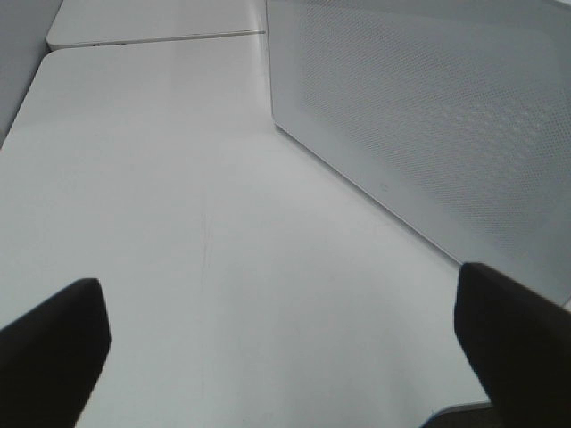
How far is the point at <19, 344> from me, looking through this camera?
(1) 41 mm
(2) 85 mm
(2) 85 mm
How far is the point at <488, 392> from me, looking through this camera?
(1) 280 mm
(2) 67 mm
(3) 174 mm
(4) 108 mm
(4) 108 mm
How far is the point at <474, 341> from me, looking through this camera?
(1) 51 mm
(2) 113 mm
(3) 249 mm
(2) 113 mm
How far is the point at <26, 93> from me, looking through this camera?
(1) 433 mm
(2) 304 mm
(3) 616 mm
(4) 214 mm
(3) 616 mm
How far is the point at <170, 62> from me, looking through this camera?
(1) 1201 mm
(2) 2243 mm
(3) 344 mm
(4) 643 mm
(4) 643 mm
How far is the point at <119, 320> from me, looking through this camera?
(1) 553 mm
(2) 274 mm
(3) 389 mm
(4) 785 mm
(3) 389 mm
